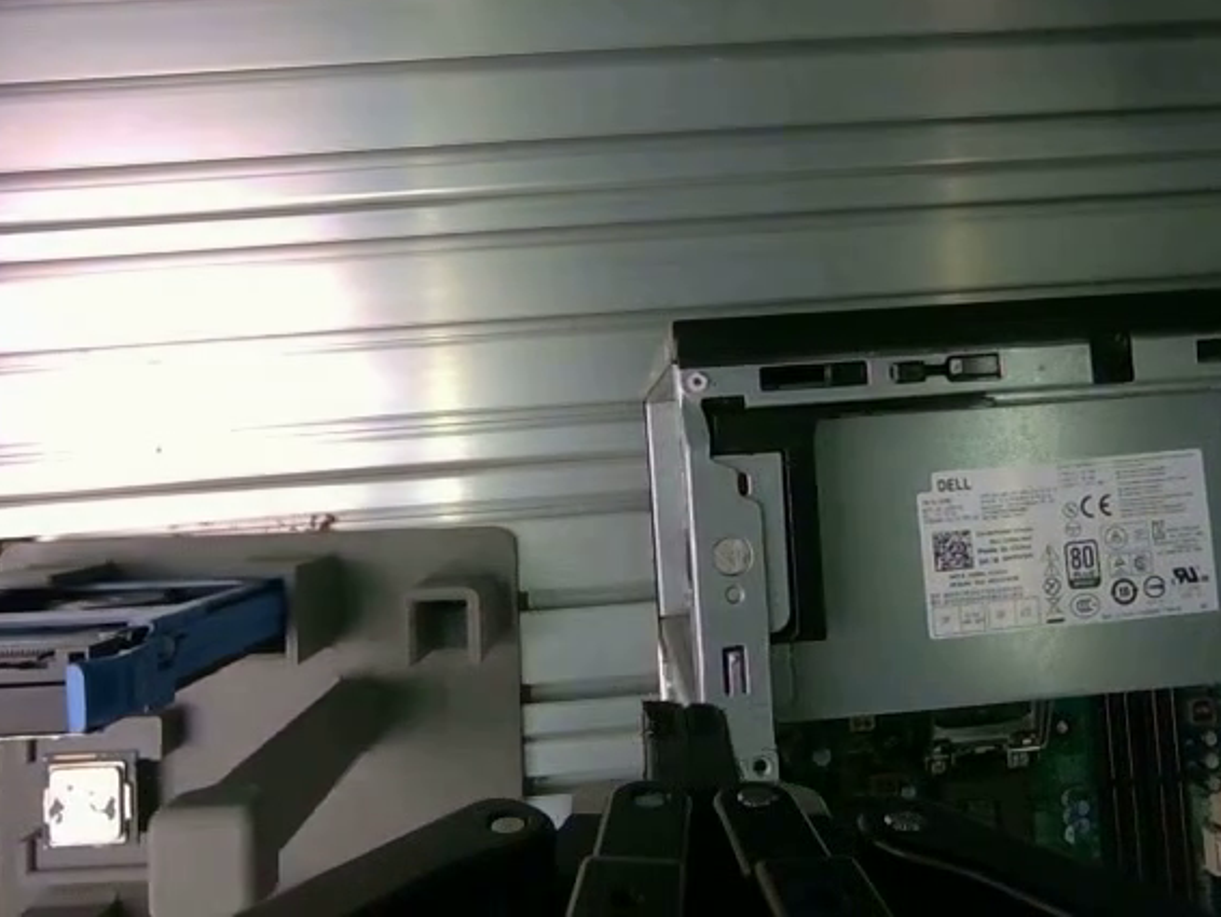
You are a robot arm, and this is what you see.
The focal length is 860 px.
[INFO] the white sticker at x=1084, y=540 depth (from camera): 22 cm
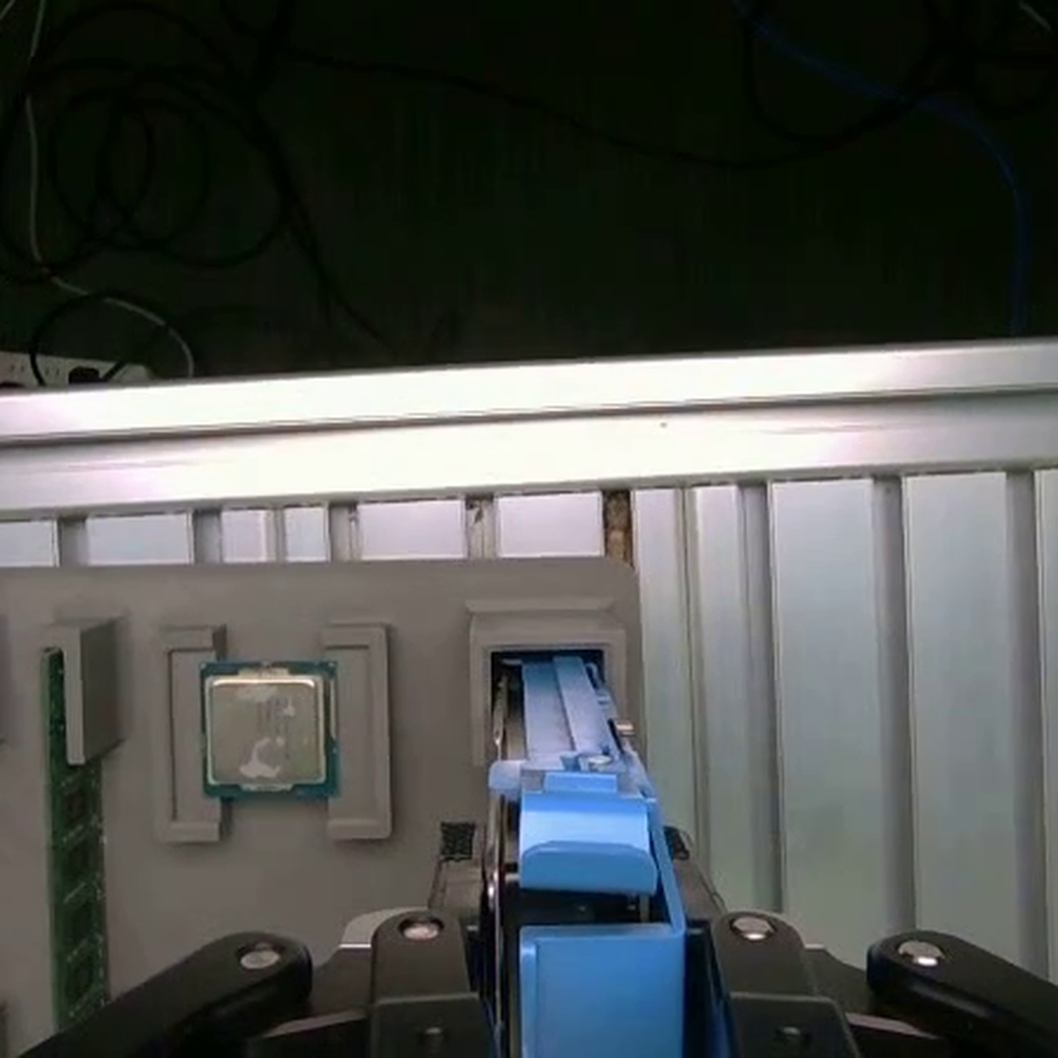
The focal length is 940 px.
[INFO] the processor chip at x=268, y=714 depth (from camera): 25 cm
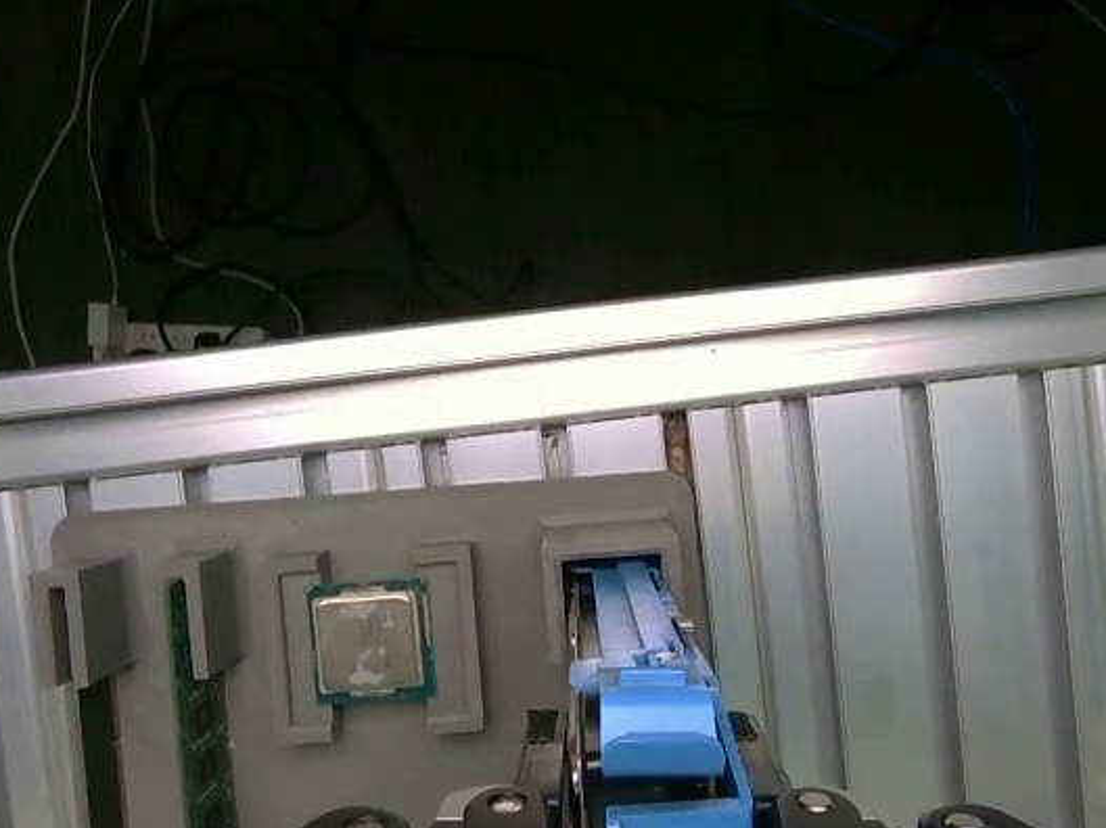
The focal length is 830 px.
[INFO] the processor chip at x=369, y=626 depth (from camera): 25 cm
